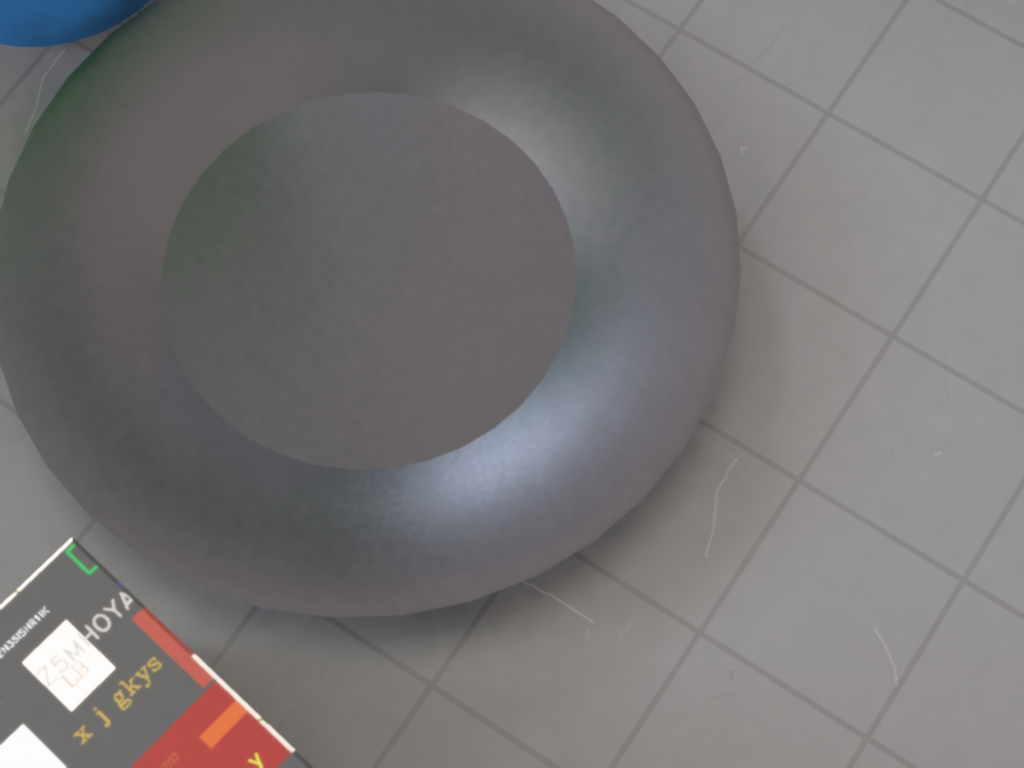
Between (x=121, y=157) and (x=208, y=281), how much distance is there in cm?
3.7

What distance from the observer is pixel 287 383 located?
1.579 ft

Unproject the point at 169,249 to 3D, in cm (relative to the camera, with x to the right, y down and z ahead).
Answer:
(-8.0, -3.2, 49.4)

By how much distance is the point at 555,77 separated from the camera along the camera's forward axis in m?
0.50

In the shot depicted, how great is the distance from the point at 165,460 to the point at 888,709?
16.8 cm

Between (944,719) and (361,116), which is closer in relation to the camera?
(944,719)

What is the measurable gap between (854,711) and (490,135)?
6.31 inches

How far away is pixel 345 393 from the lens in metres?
0.48

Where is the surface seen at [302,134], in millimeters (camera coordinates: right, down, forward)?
(-50, -60, 505)

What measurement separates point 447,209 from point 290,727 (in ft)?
0.42

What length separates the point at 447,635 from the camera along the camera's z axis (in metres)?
0.46

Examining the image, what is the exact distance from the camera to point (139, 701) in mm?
380

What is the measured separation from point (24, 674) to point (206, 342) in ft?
0.40

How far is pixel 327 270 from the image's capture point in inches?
19.36

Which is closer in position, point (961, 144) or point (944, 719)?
point (944, 719)

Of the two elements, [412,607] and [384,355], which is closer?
[412,607]

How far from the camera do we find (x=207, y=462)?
0.47 metres

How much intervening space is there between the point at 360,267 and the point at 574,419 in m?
0.06

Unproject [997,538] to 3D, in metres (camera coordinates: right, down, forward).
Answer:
(0.108, 0.035, 0.470)

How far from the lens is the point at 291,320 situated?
0.49m

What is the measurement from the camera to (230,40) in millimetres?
506
